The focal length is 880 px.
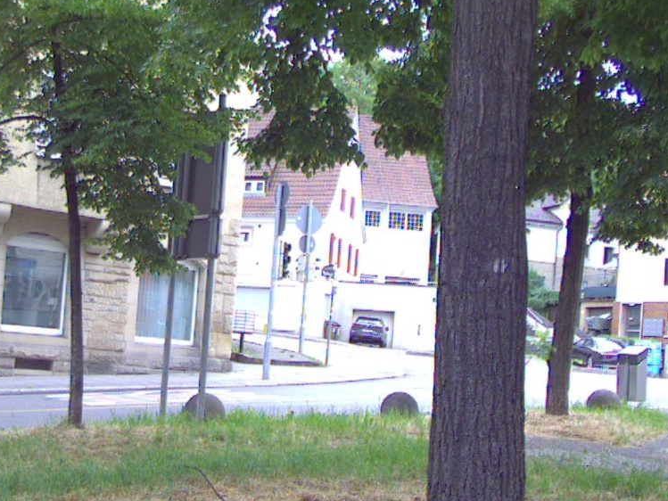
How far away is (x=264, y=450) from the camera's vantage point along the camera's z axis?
6.61m

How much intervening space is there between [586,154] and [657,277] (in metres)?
46.1

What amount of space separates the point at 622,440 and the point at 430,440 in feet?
23.9

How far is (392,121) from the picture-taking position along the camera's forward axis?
261 inches

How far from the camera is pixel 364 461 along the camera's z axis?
258 inches

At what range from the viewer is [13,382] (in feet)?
50.3

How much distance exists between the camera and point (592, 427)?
1149 cm

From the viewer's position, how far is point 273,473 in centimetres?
619

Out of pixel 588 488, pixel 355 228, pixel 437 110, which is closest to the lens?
pixel 437 110

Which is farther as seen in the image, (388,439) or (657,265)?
(657,265)

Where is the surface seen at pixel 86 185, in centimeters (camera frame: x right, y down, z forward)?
(-248, -65, 865)

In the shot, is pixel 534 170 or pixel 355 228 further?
pixel 355 228

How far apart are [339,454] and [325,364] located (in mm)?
16220

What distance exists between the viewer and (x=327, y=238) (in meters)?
49.1

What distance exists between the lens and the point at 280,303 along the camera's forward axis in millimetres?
47863

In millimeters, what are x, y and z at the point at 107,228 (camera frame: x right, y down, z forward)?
(-2252, -230, 8598)

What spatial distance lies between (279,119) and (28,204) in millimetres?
13227

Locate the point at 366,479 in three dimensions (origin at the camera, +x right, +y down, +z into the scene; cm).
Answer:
(22, 154, 623)

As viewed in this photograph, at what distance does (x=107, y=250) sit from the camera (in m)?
8.53

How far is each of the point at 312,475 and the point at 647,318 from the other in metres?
52.8

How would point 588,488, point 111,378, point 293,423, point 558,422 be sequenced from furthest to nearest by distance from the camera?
point 111,378 > point 558,422 > point 293,423 > point 588,488

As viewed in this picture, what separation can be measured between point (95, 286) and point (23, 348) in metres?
2.20

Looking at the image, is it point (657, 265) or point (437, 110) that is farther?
point (657, 265)
